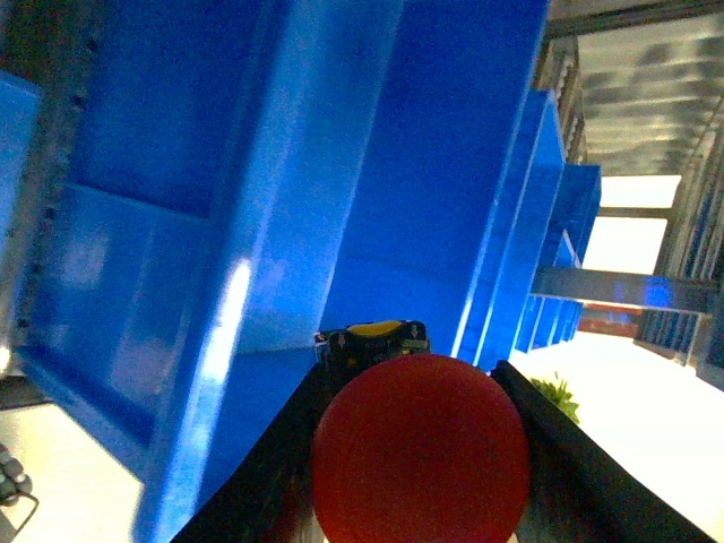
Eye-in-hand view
- Is the camera closer to the red button seen at <420, 453> than to point <293, 42>? Yes or no?
- Yes
- As seen in the photo, which lies farther from the camera: point <83, 172> or point <215, 411>?
- Point <83, 172>
- Please tell me the depth of point <641, 492> as seen from the camera.
- Approx. 6.3 cm
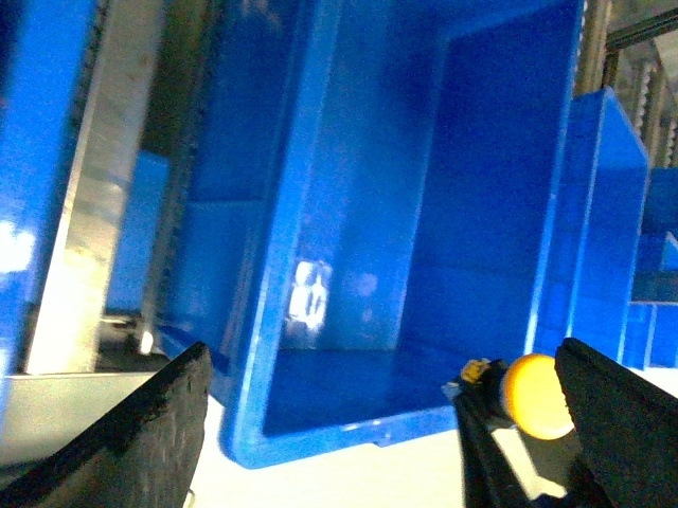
- Is the camera closer to the box seen at <318, 265> than to point <629, 259>? Yes or no?
- Yes
- As seen in the photo, which lies farther from the camera: point <588, 152> or point <103, 186>?
- Point <588, 152>
- Please tell me the depth of point <588, 102> as seen from the camera.
- Approx. 60.6 cm
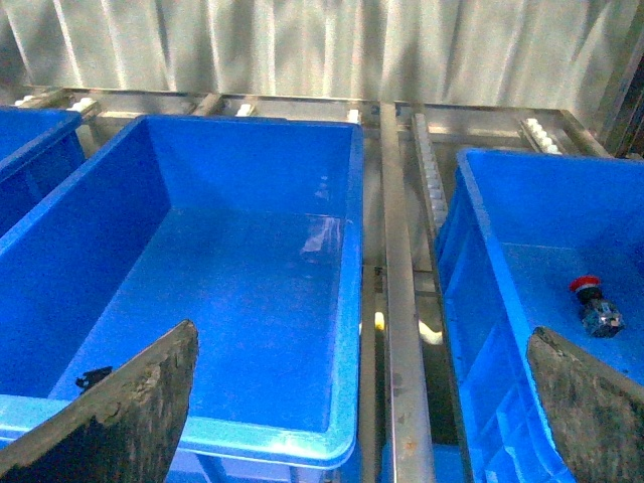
- Is the camera closer to point <423, 393> than to the red button seen at <595, 308>? Yes or no?
- Yes
- As seen in the photo, which lies farther from the camera: point <569, 362> or point <260, 274>?
- Point <260, 274>
- Please tell me the depth of point <618, 391> as seen from the camera.
- Approx. 7.4 cm
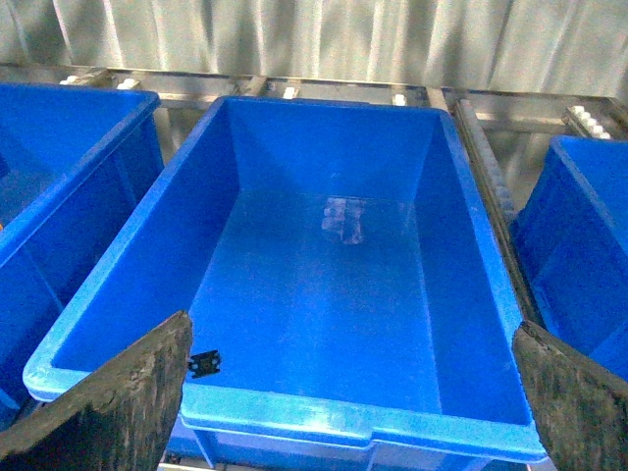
- Is the camera closer to the deep blue crate seen at <284, 412> than to point <614, 279>? Yes or no?
- Yes
- As seen in the photo, which lies farther from the camera: point <108, 294> or point <52, 336>?
- Point <108, 294>
- Please tell me the depth of point <273, 220> as seen from the camera.
- Approx. 66.6 cm
